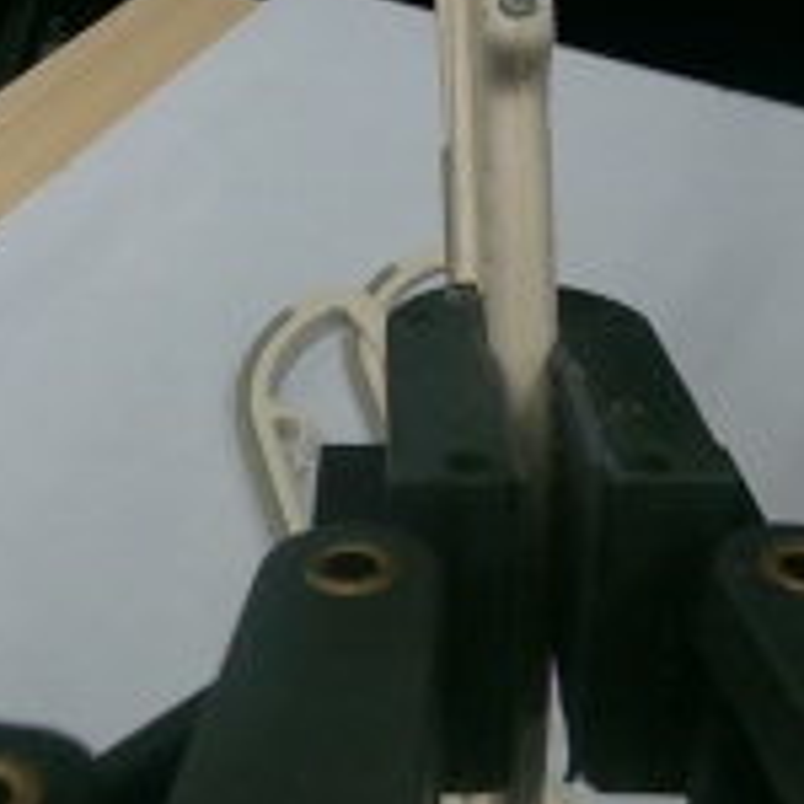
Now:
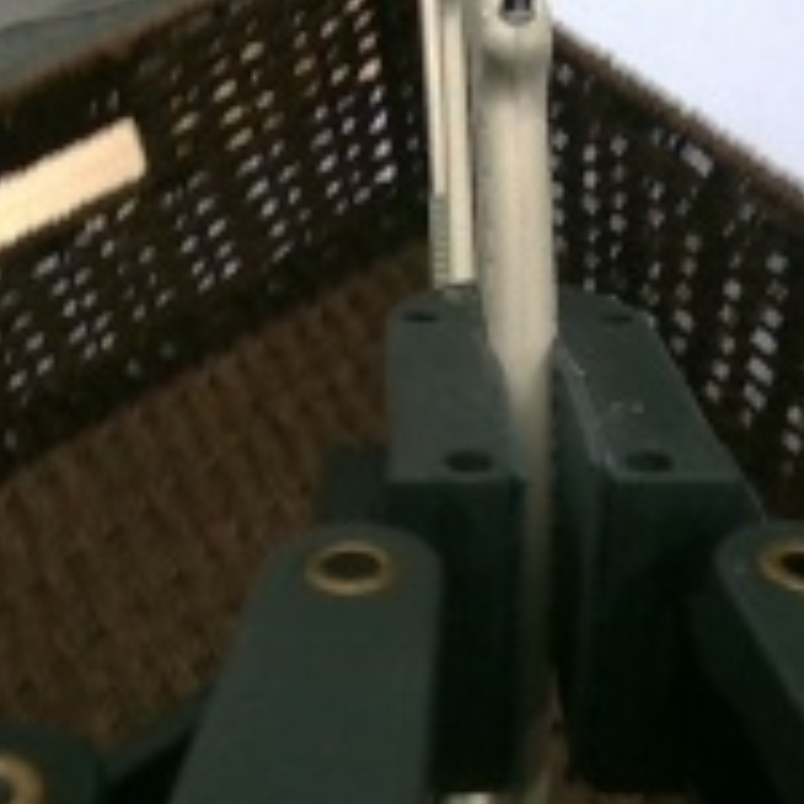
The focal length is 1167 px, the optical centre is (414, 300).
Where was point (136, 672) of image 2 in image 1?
out of view
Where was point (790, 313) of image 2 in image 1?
out of view
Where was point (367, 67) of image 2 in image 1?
out of view
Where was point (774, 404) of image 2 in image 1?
out of view
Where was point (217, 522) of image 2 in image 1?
out of view
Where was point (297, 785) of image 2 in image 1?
on the gripper
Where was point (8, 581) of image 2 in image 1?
out of view
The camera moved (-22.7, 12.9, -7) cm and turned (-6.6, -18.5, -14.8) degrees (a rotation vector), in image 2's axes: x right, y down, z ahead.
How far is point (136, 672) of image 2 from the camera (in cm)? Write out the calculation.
Match in image 1: out of view, so can't triangulate
Depth by eye ≈ 31.7 cm
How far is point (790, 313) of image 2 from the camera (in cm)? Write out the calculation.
Match in image 1: out of view, so can't triangulate
Depth by eye ≈ 27.5 cm
